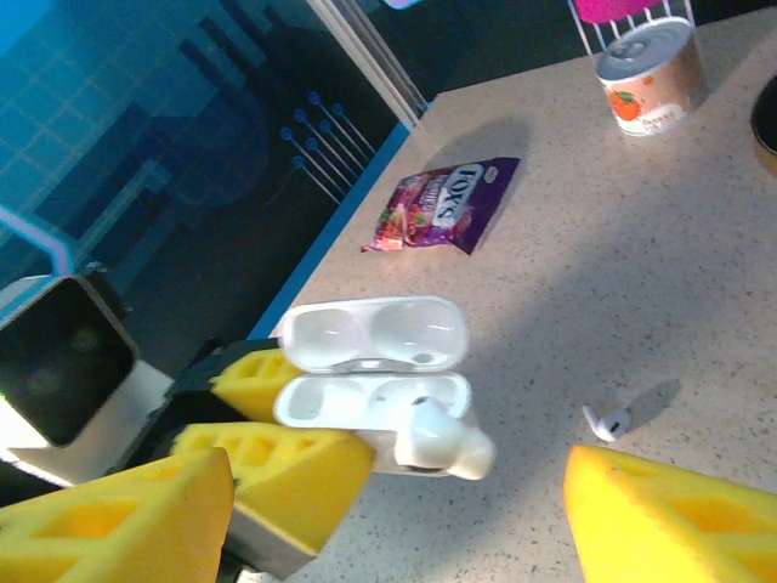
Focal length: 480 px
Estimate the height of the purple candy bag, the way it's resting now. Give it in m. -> around 0.041m
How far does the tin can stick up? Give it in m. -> around 0.061m
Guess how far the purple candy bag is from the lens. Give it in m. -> around 0.495m
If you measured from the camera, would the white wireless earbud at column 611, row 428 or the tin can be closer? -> the white wireless earbud
